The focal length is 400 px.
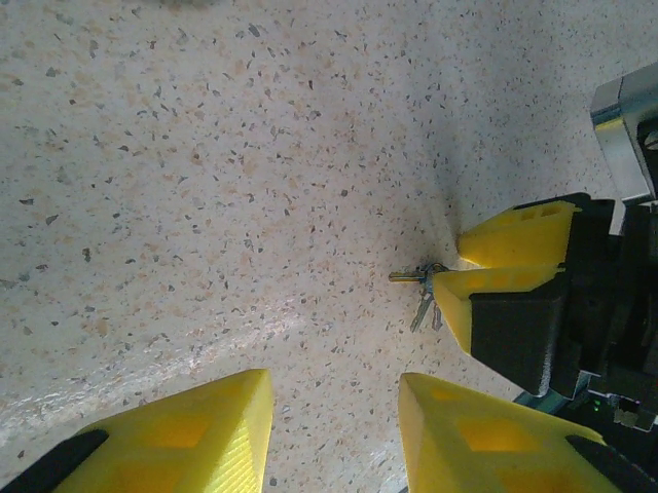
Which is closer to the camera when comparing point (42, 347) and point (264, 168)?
point (42, 347)

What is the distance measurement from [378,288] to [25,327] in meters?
0.14

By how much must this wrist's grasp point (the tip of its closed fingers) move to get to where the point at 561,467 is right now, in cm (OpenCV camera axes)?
(3.1, -0.3, -3.8)

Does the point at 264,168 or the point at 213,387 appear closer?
the point at 213,387

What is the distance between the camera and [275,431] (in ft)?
0.59

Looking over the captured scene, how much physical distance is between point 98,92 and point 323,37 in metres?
0.09

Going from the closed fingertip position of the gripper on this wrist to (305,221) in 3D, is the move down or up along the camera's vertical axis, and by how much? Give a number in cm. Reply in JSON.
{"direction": "up", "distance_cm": 4.5}

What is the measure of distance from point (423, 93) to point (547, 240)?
0.10 meters

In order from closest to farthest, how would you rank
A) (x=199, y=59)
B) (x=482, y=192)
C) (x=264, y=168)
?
(x=199, y=59)
(x=264, y=168)
(x=482, y=192)

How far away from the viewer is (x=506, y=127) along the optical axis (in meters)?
0.25

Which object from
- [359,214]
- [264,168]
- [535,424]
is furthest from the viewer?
[359,214]

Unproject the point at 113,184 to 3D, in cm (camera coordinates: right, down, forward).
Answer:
(-6.9, -2.0, 12.7)

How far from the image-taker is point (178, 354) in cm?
14.8

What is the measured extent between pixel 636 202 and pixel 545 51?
0.16m

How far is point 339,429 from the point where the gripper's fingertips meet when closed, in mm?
127

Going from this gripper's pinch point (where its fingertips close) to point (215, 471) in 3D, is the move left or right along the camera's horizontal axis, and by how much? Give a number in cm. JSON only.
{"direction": "left", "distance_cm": 1.7}

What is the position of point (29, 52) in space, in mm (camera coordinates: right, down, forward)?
(-83, -53, 109)

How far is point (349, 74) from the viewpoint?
0.17 metres

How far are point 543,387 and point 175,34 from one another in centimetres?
20.3

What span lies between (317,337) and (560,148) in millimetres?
237

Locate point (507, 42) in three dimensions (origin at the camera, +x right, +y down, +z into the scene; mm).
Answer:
(106, -121, 235)

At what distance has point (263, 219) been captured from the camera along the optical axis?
0.16 metres

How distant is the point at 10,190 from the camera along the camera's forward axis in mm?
112

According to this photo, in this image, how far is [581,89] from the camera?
29.8 centimetres

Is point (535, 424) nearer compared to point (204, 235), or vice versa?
point (535, 424)

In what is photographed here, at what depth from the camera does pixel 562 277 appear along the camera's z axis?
15.9cm

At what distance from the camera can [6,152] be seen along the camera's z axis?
0.11m
